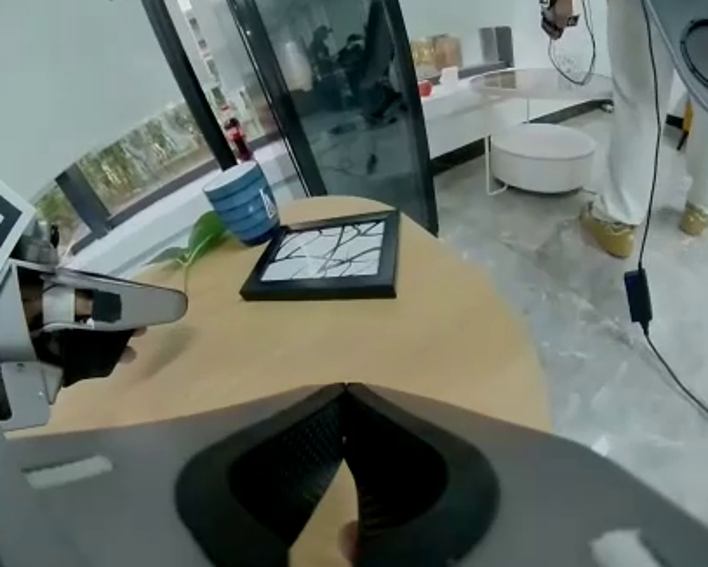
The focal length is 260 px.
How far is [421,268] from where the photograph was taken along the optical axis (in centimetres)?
21.6

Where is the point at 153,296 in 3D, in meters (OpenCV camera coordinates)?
(-0.135, 0.012, 0.154)

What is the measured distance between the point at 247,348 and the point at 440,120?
1224mm

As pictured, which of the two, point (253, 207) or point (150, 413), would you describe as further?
point (253, 207)

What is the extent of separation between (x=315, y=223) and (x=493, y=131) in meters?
1.371

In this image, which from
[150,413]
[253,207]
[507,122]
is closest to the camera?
[150,413]

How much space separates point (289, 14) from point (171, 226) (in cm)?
80.1

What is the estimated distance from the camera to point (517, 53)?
1047 mm

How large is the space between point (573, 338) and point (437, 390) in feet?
1.928

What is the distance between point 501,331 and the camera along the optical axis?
0.521ft

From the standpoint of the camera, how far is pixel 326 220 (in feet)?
0.945

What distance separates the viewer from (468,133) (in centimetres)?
111.2

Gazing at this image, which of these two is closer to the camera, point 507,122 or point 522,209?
point 522,209

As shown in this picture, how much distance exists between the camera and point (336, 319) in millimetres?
204

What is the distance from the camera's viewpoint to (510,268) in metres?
0.691

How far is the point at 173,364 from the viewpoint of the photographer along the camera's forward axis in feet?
0.698

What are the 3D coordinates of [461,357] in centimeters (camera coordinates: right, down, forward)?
(6.6, 4.6, 15.5)

